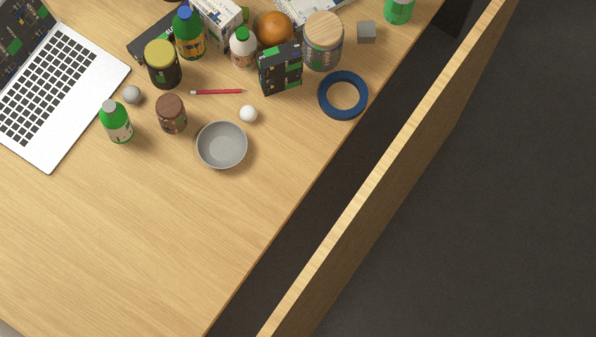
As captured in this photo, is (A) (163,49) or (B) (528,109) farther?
(B) (528,109)

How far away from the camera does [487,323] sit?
289.7 cm

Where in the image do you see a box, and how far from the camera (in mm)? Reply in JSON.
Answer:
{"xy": [218, 20], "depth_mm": 2207}

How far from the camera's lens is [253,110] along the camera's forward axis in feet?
7.453

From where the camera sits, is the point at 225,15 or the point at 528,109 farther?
the point at 528,109

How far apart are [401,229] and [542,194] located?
42.8cm

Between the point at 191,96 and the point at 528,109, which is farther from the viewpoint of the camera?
the point at 528,109

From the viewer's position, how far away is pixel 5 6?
2185 mm

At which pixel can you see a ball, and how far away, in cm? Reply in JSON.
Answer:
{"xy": [248, 113], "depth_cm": 226.7}

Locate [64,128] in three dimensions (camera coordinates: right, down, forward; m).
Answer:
(-0.515, -0.088, 2.278)

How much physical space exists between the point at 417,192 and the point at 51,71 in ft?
3.824

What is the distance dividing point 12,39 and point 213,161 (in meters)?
0.510

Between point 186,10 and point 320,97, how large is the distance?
0.358 m

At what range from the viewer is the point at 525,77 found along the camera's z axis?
10.189 ft

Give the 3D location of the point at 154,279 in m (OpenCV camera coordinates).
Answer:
(-0.306, 0.236, 2.200)

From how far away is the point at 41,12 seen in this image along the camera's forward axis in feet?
7.490

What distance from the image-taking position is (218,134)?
7.501 feet

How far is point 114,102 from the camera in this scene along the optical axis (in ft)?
6.984

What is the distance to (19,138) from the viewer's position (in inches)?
89.31
